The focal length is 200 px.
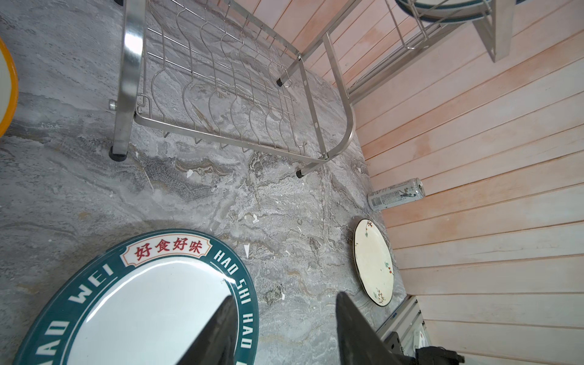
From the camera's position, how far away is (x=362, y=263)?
516mm

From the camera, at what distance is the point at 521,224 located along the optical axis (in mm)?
526

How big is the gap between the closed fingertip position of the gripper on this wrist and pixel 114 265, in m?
0.190

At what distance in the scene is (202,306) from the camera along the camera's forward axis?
247mm

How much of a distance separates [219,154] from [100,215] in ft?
0.538

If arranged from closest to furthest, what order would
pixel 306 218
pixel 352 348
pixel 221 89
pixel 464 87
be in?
pixel 352 348 < pixel 221 89 < pixel 306 218 < pixel 464 87

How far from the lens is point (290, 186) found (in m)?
0.421

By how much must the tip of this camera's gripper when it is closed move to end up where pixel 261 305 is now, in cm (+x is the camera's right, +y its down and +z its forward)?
(-3.6, 10.9, 20.4)

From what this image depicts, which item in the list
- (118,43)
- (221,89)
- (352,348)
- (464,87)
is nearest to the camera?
(352,348)

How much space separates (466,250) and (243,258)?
2.177 feet

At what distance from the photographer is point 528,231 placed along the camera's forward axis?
1.698 feet

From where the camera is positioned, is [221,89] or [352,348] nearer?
[352,348]

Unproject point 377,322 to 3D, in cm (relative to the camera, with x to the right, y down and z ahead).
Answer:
(21.5, 29.6, 48.3)

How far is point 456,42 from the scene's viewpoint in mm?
623

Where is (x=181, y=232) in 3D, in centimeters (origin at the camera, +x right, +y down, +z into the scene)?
(-12.0, 4.7, 23.4)

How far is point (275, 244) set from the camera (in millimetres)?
349

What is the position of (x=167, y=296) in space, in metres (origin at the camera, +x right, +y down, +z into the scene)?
(-0.132, 0.112, 0.227)

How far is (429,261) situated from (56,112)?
87.9 centimetres

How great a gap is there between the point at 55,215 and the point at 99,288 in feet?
0.247

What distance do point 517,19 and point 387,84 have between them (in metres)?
0.323

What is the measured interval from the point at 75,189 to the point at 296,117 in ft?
1.403

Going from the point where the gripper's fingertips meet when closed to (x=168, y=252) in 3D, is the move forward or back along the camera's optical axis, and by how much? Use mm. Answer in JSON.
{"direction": "forward", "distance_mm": 136}

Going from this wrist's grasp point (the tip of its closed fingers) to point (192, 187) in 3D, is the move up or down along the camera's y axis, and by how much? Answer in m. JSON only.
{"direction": "up", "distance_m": 0.052}

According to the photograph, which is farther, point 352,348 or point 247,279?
point 247,279

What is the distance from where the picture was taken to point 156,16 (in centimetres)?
32.9

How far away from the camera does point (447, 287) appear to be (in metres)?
0.625
